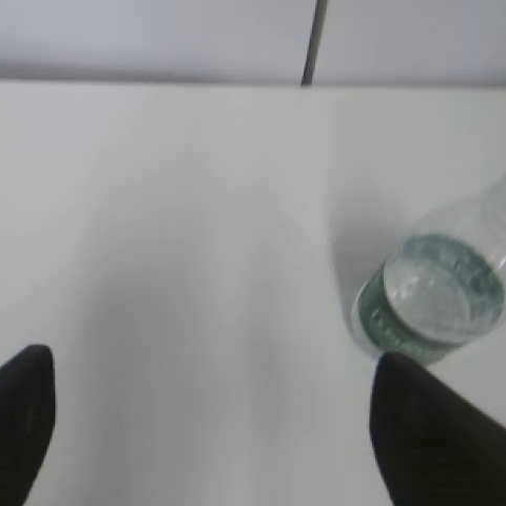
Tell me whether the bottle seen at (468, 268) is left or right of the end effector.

Right!

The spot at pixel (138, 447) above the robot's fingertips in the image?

No.

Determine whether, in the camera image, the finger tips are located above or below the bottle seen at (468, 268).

The finger tips appear below the bottle seen at (468, 268) in the camera image.

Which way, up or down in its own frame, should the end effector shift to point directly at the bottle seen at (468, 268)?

You'd move down.

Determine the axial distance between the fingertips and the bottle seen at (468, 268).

111 mm ahead.

